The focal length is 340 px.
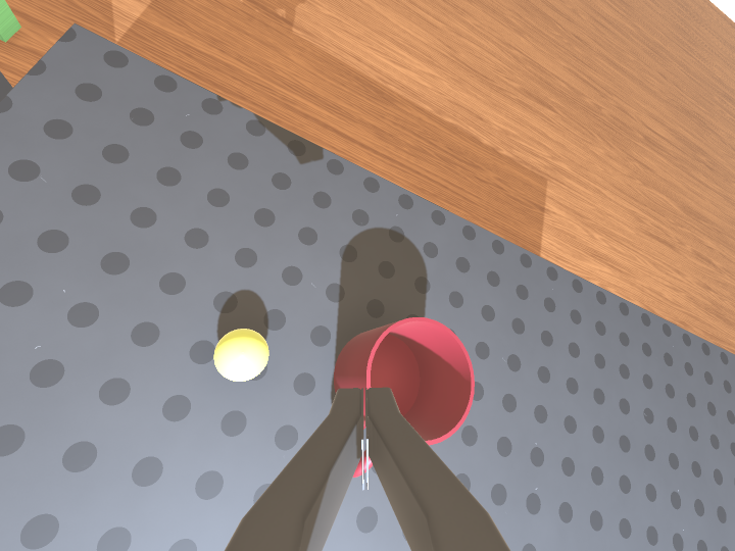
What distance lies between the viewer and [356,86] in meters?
1.433

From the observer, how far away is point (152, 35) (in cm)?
116.6

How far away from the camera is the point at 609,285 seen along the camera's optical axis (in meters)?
1.679

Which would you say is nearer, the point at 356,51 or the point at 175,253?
the point at 175,253

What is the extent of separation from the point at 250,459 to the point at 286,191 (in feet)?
0.776

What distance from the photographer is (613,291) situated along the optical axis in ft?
5.496

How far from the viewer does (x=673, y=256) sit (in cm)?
194.1

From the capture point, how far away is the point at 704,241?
6.917 ft

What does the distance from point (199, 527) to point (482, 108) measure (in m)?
1.889

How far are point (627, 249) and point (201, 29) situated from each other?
2.203 m

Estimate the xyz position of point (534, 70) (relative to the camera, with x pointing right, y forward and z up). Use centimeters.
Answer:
(95.0, 193.1, 116.5)

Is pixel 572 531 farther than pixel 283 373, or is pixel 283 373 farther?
pixel 572 531

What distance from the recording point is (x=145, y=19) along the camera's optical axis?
46.13 inches

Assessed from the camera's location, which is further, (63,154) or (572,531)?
(572,531)

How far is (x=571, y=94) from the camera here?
2.003 meters

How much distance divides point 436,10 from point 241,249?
2.038 metres

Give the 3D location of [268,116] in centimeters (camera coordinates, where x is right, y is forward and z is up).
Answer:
(-36.1, 124.5, 58.2)
